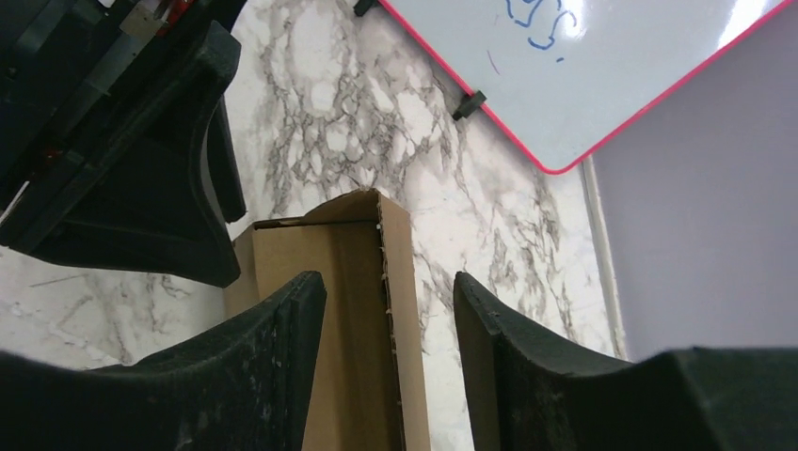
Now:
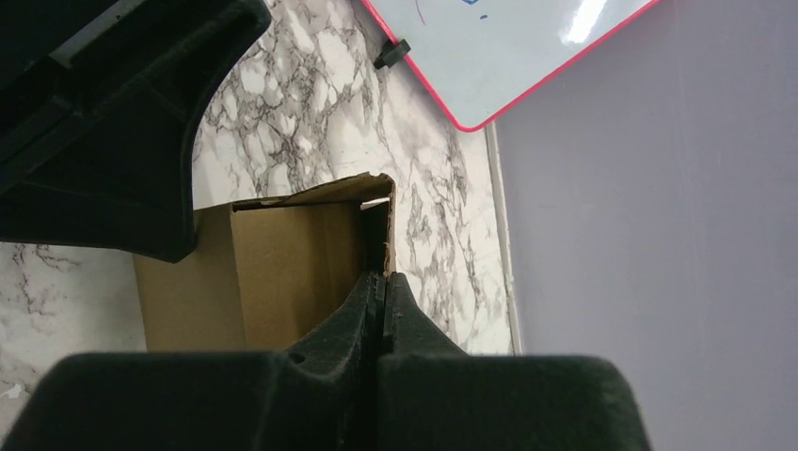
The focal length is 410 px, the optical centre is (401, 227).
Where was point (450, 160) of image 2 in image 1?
[538, 204]
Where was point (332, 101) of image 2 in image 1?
[410, 152]
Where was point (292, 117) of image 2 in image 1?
[371, 170]
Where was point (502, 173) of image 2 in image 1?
[604, 216]
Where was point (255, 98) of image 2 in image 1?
[338, 154]
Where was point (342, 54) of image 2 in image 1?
[420, 110]
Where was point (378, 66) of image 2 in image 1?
[457, 117]
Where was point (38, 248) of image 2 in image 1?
[163, 280]
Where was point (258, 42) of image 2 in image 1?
[340, 107]
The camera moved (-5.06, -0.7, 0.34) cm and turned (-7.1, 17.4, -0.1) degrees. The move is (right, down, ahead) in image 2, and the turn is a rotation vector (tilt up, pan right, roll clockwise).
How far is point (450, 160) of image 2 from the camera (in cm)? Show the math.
Same point in image 1: (538, 204)
Lens distortion: small
With the camera's turn undone = (538, 204) rotated by (7.1, -17.4, 0.1) degrees = (410, 155)
Disparity in x = 410 - 450 = -40 px
Pixels from centre = 410 - 401 = 9 px
Depth = (focal length * move right - pixels from centre * move ahead) / disparity = (410 * (-5.06) - 9 * 0.34) / (-40) = (-2074.6 - 3.06) / (-40) = -2077.66 / (-40) = 51.9 cm
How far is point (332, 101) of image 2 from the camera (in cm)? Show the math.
Same point in image 1: (410, 152)
Lens distortion: small
With the camera's turn undone = (410, 152) rotated by (7.1, -17.4, 0.1) degrees = (281, 93)
Disparity in x = 281 - 332 = -51 px
Pixels from centre = 281 - 401 = -120 px
Depth = (focal length * move right - pixels from centre * move ahead) / disparity = (410 * (-5.06) - (-120) * 0.34) / (-51) = (-2074.6 - (-40.8)) / (-51) = -2033.8 / (-51) = 39.9 cm
